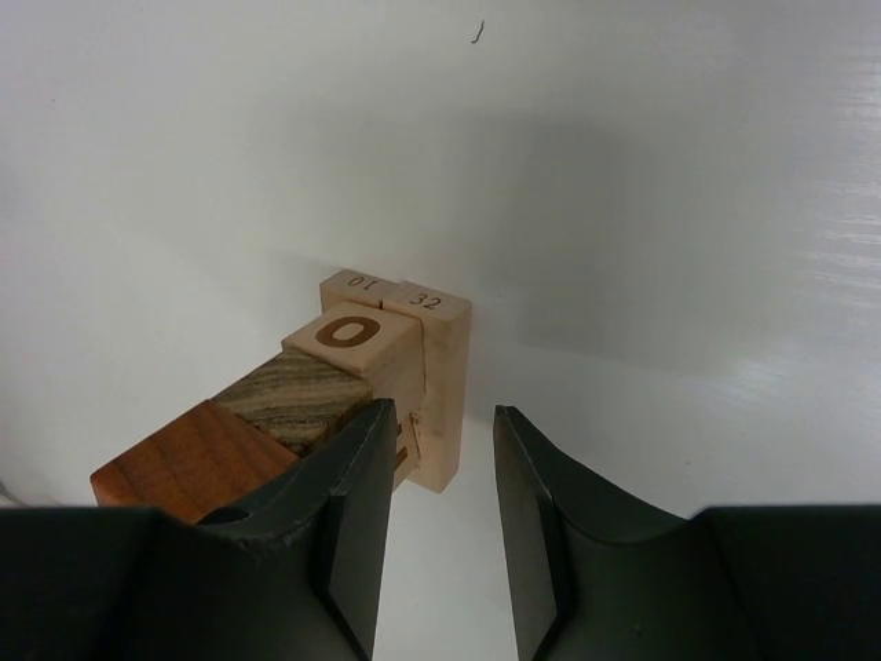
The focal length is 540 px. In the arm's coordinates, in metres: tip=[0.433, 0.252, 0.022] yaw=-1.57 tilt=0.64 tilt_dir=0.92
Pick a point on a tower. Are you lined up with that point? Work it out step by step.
Tower: pixel (393, 346)
Going straight down, the gripper lands at: (494, 361)
Error right in the picture ≈ -0.018 m
Error up in the picture ≈ 0.015 m
Picture right, in the arm's axes = (cos(yaw), sin(yaw)) = (cos(-1.57), sin(-1.57)) = (0.001, -1.000)
Picture up, in the arm's axes = (-sin(yaw), cos(yaw)) = (1.000, 0.001)
Move = error right * picture right + error up * picture up = -0.018 * (0.001, -1.000) + 0.015 * (1.000, 0.001) = (0.015, 0.018) m
Target = tip + move = (0.433, 0.252) + (0.015, 0.018) = (0.448, 0.270) m
Length of the move = sqrt(0.015^2 + 0.018^2) = 0.023 m
Lined up (within 0.02 m)? 0.023 >= 0.02, so no
